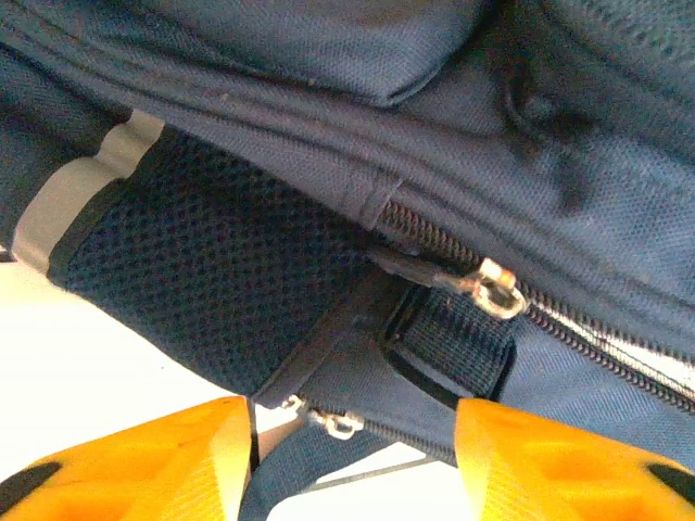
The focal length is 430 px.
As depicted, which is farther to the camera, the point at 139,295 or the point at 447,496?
the point at 447,496

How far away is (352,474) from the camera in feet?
0.588

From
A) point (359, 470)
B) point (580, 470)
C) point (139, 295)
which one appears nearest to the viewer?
point (580, 470)

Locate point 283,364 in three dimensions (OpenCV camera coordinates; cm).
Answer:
(-1.5, 2.4, 10.4)

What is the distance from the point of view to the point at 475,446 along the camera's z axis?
81 millimetres

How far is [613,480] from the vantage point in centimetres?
6.1

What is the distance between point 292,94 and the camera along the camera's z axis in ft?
0.273

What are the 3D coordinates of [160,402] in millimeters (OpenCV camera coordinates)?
(-69, 52, 159)

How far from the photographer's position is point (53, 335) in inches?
5.95

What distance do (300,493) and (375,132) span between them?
0.489 ft

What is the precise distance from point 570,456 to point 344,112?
0.073 m

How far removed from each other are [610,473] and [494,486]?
0.018m

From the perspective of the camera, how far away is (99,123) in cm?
10.9

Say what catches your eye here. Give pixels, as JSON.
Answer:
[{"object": "mesh side pocket", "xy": [206, 261]}]

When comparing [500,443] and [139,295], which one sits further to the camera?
[139,295]

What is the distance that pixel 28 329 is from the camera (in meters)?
0.149

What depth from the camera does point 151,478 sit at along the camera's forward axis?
6.1cm

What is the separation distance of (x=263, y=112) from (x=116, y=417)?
129 millimetres
